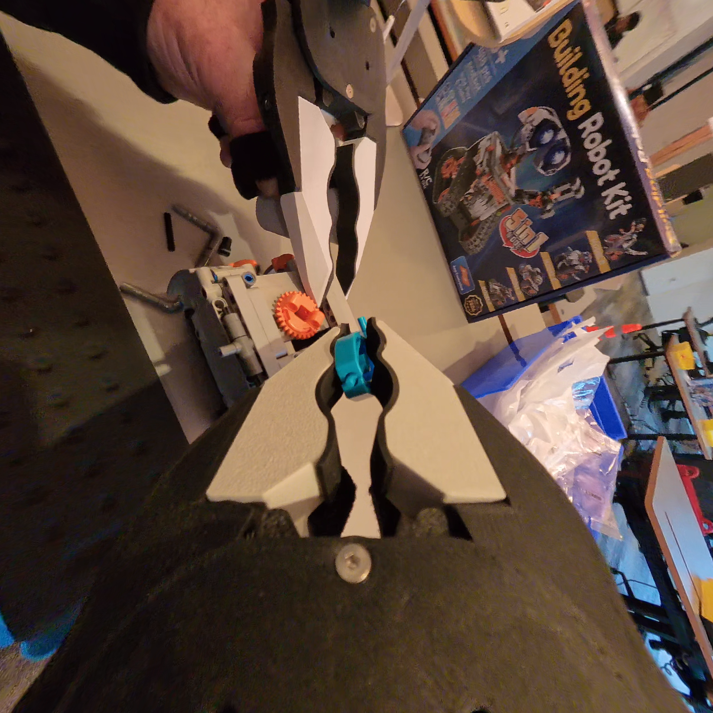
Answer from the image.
Say which is more distant from the camera: point (364, 45) or point (192, 357).
A. point (192, 357)
B. point (364, 45)
-> A
need distance point (647, 411) to point (25, 573)
A. 6.117 meters
B. 10.168 meters
-> A
Measure point (364, 45) to point (62, 335), straight line.
A. 0.413 meters
B. 0.723 meters
C. 0.236 meters
-> C
Determine whether point (62, 335) or point (177, 50) is closer to the camera.
A. point (62, 335)
B. point (177, 50)
-> B
Say how far point (177, 50) is from point (192, 357).
A. 0.178 meters
B. 0.099 meters
-> A
What's the range from the camera to point (647, 411)?
A. 2.833 meters
B. 1.848 meters
C. 4.345 meters
-> C
Distance of point (25, 573) from the lens?
A. 0.149 meters
B. 1.580 meters
C. 0.327 meters
D. 0.719 meters
-> A
